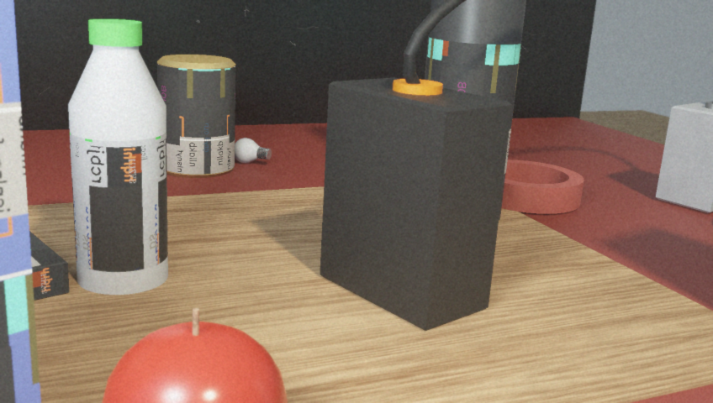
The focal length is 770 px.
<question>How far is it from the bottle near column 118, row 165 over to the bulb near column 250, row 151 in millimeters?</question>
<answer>Around 345 millimetres.</answer>
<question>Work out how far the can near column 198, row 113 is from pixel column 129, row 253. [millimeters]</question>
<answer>Around 277 millimetres.</answer>
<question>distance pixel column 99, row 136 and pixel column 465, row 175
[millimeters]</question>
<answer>Around 211 millimetres.</answer>
